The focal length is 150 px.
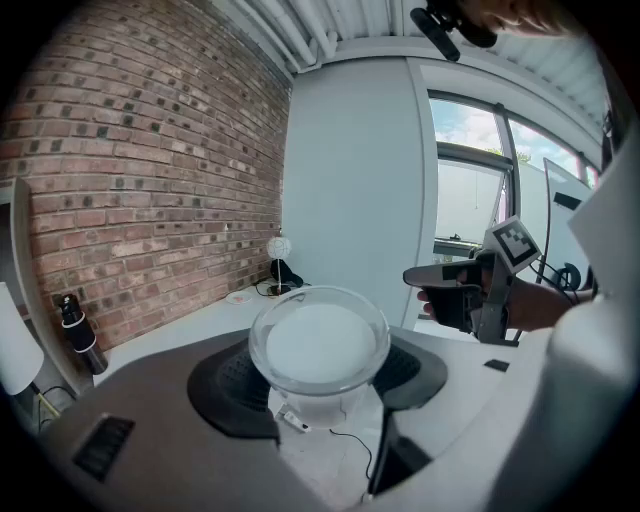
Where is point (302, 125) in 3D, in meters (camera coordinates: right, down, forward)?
(-0.147, -1.080, 1.040)

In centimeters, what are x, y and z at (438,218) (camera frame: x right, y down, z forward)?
(123.9, -36.8, 132.1)

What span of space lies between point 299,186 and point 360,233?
0.60m

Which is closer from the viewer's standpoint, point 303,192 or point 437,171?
point 437,171

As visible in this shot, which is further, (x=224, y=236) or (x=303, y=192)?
(x=303, y=192)

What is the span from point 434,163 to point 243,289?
152.4cm

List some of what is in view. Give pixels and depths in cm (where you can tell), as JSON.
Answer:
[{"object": "cup", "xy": [317, 339]}, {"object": "lamp", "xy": [279, 247], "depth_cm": 73.9}]

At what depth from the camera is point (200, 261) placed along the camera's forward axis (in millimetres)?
621

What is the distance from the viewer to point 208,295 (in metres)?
0.67

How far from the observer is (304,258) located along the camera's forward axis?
3.922 ft

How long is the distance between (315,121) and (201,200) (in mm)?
1069

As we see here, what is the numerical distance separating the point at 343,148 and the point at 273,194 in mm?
630

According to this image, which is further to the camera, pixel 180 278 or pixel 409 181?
pixel 409 181

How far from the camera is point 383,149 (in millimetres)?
887

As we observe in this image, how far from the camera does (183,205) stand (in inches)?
19.82

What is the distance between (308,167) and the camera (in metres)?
1.08

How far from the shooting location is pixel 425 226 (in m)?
0.87

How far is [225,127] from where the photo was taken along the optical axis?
58.6 centimetres
